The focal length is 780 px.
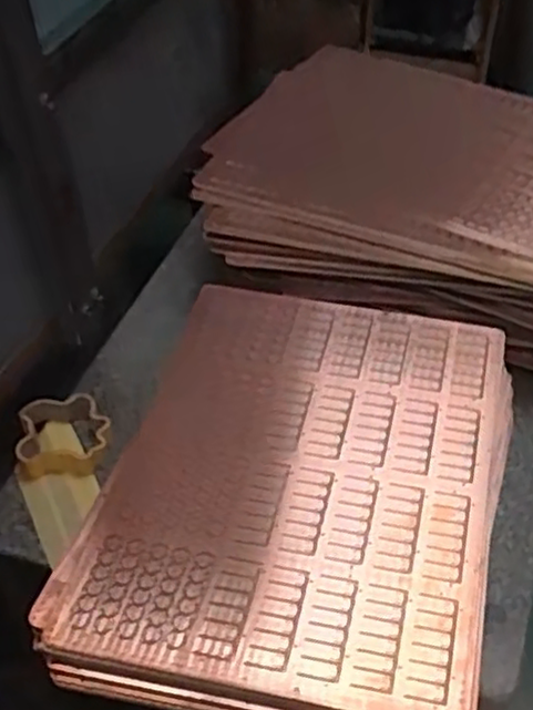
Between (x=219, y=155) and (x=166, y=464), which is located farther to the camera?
(x=219, y=155)

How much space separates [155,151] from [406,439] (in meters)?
0.478

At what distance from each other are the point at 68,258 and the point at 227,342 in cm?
14.3

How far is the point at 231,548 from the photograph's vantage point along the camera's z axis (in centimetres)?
46.8

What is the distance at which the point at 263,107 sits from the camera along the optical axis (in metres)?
0.792

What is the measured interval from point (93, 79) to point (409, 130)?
0.297 m

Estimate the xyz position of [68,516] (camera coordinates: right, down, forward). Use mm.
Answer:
(-158, 131, 614)

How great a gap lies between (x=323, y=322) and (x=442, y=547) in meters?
0.221

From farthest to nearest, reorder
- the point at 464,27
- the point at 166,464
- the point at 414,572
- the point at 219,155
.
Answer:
the point at 464,27
the point at 219,155
the point at 166,464
the point at 414,572

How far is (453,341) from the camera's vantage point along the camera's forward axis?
0.602 m

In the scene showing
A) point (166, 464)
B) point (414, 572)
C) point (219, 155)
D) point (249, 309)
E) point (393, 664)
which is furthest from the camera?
point (219, 155)

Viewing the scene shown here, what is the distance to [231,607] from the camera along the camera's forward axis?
17.28 inches

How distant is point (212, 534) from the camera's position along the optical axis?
47.7 centimetres

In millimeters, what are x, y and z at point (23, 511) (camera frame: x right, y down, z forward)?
(-187, 123, 597)

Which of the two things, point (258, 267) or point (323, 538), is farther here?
point (258, 267)

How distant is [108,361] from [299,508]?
28.2 centimetres

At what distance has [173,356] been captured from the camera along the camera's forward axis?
0.657m

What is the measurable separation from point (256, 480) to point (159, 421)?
0.371 ft

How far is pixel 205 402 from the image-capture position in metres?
0.579

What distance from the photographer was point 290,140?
2.564 feet

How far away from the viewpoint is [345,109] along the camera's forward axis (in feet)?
2.642

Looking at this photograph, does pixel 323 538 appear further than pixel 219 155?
No

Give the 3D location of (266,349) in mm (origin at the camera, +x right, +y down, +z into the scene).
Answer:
(1, 0, 602)
